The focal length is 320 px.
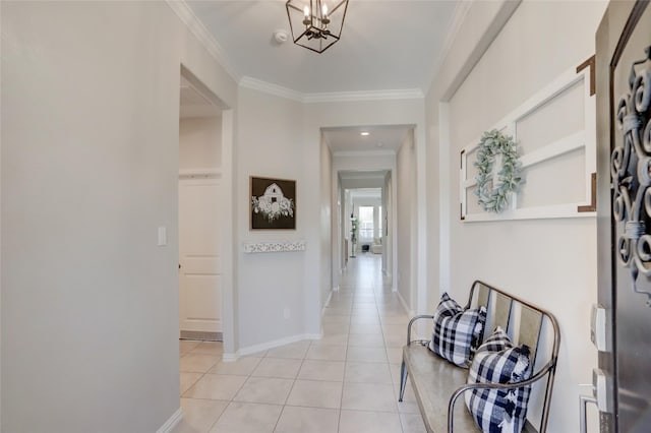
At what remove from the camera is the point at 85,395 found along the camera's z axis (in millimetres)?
1417

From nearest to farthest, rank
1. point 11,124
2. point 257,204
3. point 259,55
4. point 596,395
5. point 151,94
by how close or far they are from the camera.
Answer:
point 596,395 < point 11,124 < point 151,94 < point 259,55 < point 257,204

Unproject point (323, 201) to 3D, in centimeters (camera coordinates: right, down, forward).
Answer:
(-2, -22, 470)

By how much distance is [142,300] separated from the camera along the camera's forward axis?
180 centimetres

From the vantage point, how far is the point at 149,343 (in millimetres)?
1858

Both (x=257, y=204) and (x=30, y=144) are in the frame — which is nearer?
(x=30, y=144)

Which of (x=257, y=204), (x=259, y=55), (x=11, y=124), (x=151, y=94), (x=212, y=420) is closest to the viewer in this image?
(x=11, y=124)

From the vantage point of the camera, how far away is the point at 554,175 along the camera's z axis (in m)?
1.31

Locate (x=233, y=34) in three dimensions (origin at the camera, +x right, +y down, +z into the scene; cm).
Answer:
(-73, -145, 252)

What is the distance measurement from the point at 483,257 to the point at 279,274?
213 centimetres

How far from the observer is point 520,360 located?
4.40 ft

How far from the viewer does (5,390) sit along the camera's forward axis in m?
1.08

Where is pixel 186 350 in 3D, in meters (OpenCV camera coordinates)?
(-1.53, 1.47, 3.49)

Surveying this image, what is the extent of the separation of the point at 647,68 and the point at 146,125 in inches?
81.2

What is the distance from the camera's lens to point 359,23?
7.80ft

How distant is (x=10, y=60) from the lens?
111cm

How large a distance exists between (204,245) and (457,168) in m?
2.96

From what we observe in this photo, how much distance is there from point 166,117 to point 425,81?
256 centimetres

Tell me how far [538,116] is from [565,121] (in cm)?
19

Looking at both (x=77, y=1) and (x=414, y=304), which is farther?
(x=414, y=304)

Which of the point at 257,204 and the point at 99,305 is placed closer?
the point at 99,305

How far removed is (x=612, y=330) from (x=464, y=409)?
123cm

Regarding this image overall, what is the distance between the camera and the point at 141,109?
1791mm
